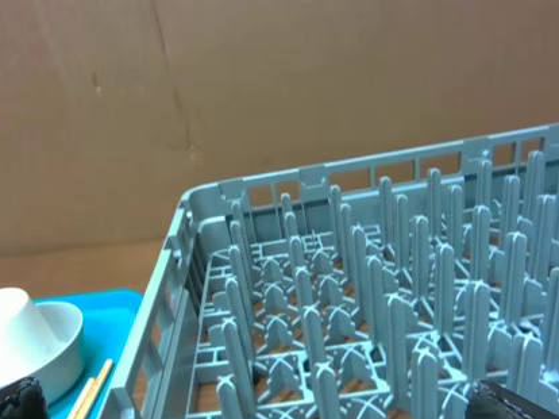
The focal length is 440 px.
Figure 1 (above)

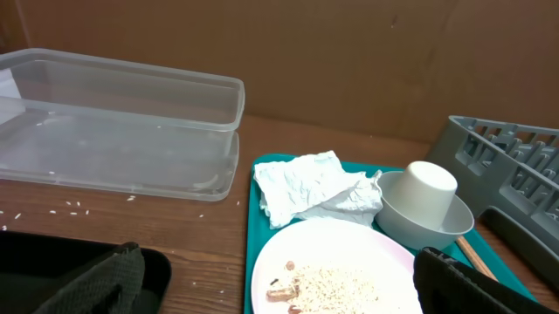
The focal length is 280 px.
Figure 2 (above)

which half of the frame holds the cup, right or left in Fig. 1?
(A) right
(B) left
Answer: (B) left
